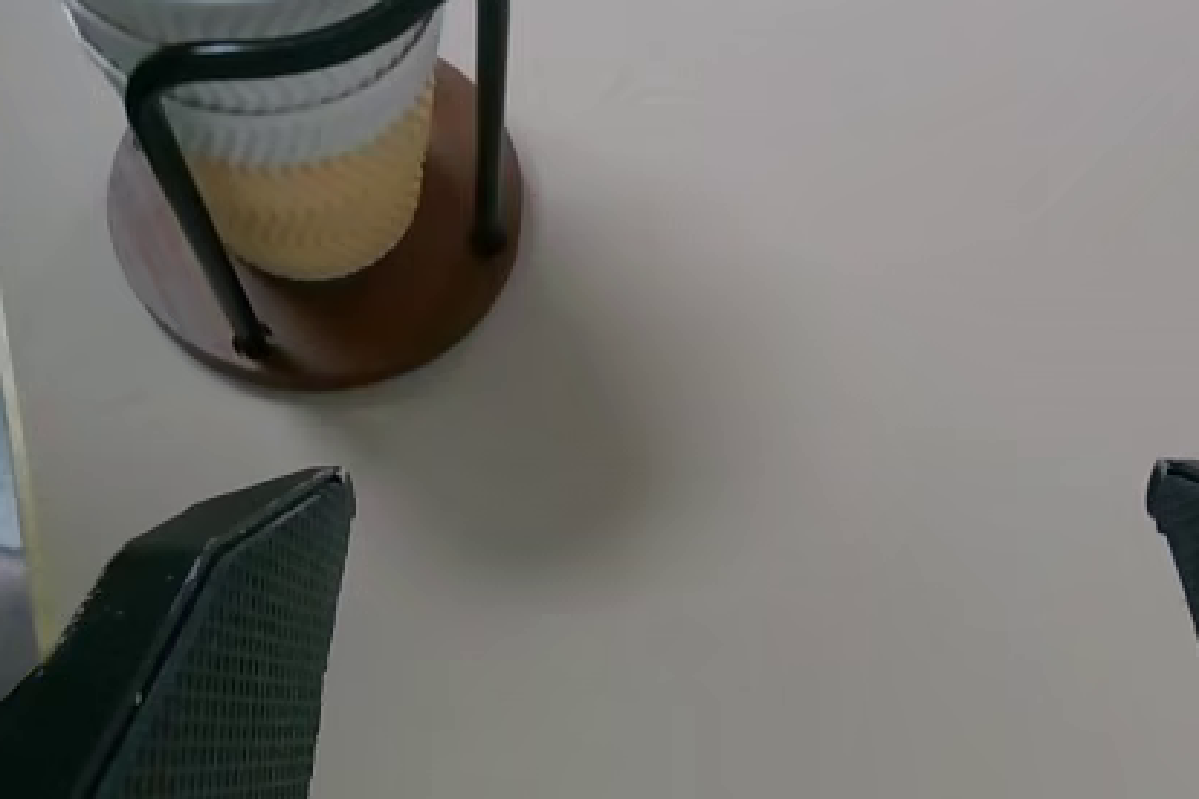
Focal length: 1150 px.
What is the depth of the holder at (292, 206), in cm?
30.0
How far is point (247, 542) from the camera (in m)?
0.080
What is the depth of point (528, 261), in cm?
31.2
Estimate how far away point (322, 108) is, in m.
0.221
